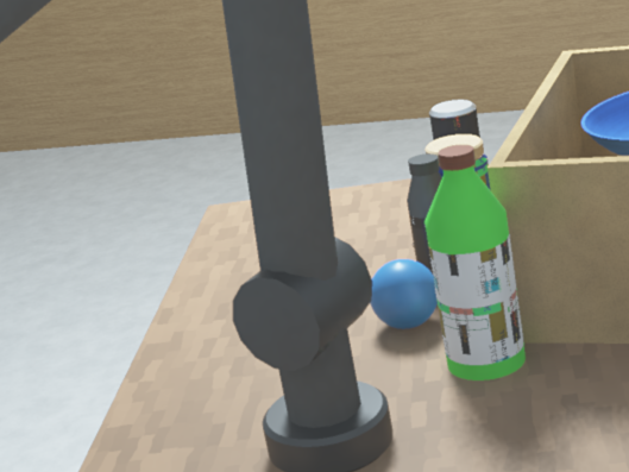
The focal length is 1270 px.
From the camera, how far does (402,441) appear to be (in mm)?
1033

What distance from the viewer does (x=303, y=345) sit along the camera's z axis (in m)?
0.96

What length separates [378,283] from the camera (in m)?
1.20

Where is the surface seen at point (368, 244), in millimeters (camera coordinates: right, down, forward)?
(61, 9, 1447)

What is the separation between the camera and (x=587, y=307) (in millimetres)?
1120

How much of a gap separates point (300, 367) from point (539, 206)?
27.2cm

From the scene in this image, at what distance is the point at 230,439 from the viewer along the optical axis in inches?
42.76

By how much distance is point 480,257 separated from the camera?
1063 millimetres

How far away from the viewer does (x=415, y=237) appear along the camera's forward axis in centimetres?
128.3

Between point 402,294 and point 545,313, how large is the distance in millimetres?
134

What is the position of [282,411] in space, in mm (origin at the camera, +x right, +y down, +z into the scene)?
(-26, 143, 1041)

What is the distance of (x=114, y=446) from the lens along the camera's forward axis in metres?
1.11

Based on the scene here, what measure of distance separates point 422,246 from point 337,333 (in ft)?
1.05

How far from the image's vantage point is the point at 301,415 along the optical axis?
3.311 ft

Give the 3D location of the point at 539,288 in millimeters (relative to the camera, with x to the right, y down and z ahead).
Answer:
(199, 46, 1129)
